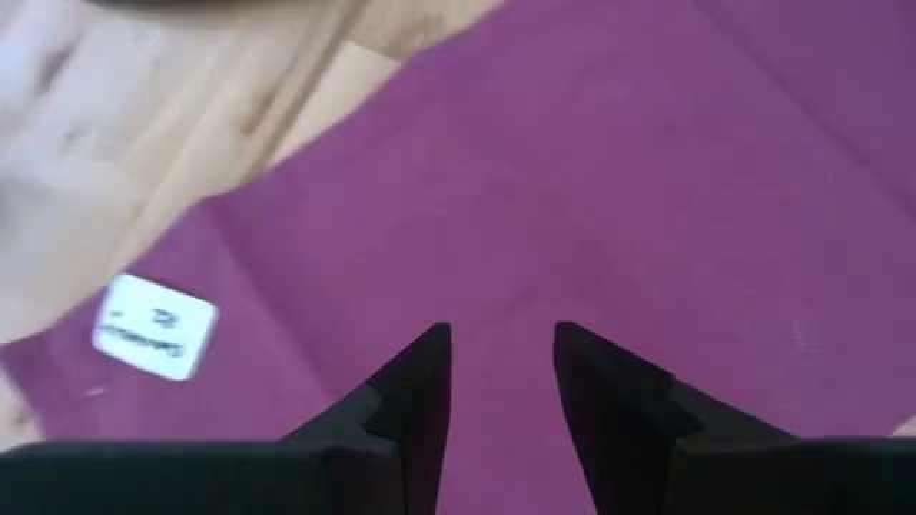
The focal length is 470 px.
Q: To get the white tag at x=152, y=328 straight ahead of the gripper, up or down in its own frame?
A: Move down.
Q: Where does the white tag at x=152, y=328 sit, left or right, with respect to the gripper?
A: My answer: left.
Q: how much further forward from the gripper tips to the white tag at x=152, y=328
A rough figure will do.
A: I'd say 8 centimetres.
